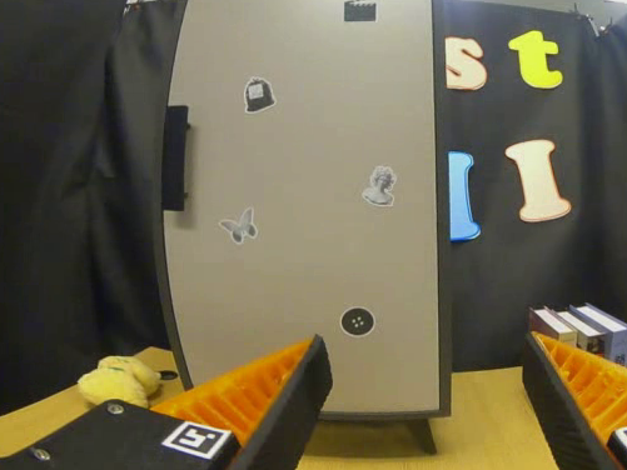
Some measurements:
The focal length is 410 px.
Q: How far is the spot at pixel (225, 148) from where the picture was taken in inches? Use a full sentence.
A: Seen from the camera, the spot at pixel (225, 148) lies at a depth of 19.6 in.
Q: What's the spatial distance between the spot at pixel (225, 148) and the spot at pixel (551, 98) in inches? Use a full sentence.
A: The distance of the spot at pixel (225, 148) from the spot at pixel (551, 98) is about 40.8 in.
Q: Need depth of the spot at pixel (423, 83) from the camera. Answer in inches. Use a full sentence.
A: The distance between the lens and the spot at pixel (423, 83) is 17.0 in.
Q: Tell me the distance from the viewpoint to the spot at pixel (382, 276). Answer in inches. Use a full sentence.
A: The spot at pixel (382, 276) lies at roughly 18.8 in from the camera.
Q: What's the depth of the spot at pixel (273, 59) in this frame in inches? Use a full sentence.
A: The depth at the spot at pixel (273, 59) is 18.6 in.
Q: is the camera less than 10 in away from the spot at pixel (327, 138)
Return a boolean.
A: False
